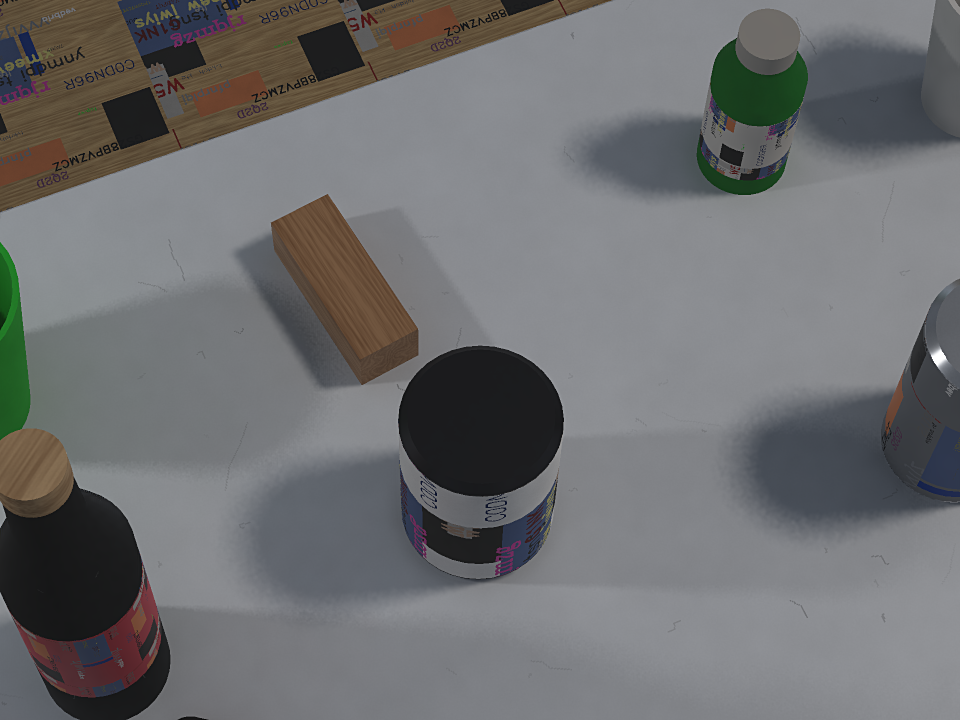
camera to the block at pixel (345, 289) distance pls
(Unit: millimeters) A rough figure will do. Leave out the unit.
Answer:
1126
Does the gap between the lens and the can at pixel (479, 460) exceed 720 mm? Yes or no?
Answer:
yes
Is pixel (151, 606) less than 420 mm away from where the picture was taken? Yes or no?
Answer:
no
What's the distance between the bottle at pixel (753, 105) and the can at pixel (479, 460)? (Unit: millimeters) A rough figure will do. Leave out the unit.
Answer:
247
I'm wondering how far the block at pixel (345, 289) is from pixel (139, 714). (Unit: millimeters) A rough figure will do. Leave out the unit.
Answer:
231
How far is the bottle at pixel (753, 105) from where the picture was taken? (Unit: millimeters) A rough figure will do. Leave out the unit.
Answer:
1115
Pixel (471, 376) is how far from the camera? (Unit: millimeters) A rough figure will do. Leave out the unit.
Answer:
1015
